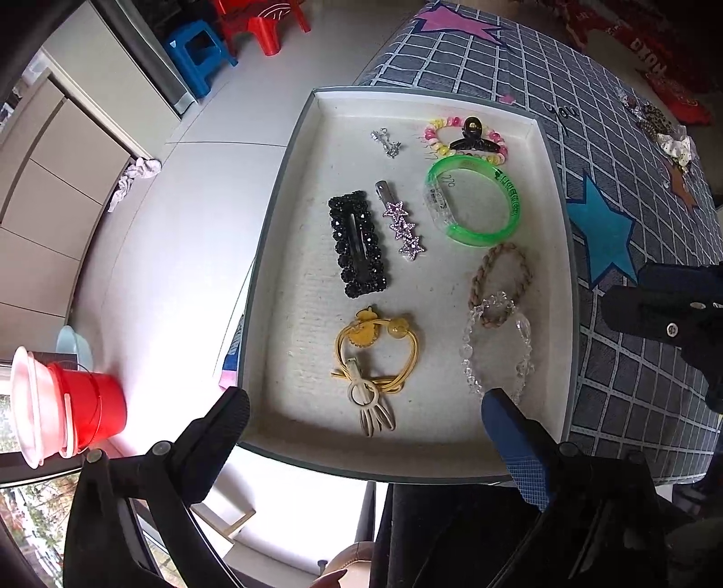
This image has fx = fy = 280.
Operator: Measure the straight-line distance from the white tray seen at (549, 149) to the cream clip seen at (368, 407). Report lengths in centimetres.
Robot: 25.1
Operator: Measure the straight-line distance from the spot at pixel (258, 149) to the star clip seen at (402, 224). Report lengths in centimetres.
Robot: 99.6
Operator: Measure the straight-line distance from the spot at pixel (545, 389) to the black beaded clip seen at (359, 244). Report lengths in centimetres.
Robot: 17.0
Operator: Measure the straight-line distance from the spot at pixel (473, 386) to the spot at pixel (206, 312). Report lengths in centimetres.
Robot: 85.7
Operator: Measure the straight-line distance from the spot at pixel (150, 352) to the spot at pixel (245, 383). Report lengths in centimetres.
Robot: 95.3
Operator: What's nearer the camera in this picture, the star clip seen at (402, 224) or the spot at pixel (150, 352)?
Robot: star clip seen at (402, 224)
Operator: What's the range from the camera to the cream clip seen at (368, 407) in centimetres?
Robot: 16.9
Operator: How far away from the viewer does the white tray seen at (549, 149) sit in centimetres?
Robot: 17.0
